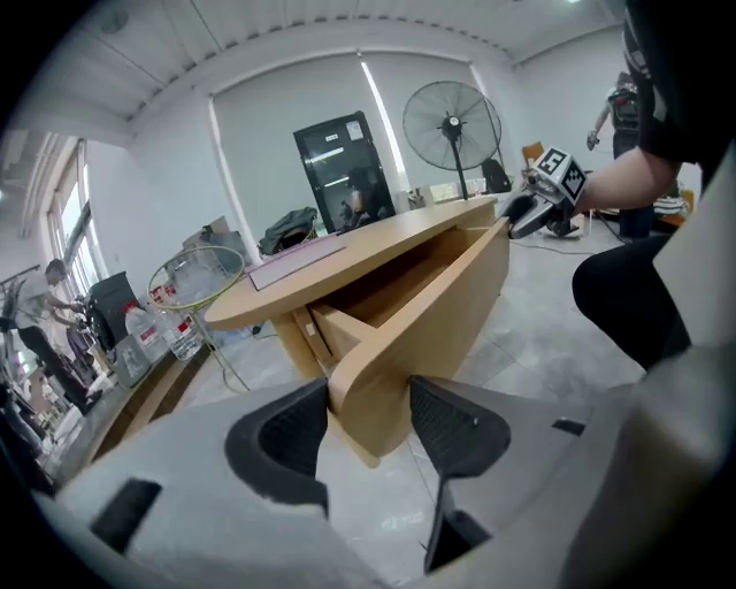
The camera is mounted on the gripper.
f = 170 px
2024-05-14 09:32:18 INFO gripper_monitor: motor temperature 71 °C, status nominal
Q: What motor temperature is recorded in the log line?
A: The recorded motor temperature is 71 °C.
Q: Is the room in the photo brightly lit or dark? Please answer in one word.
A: Bright
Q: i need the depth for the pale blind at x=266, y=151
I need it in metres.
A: 1.306
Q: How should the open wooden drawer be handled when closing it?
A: Push its front panel in slowly and evenly, keeping fingers and gripper jaws clear of the gap.
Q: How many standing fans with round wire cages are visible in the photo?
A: One fan
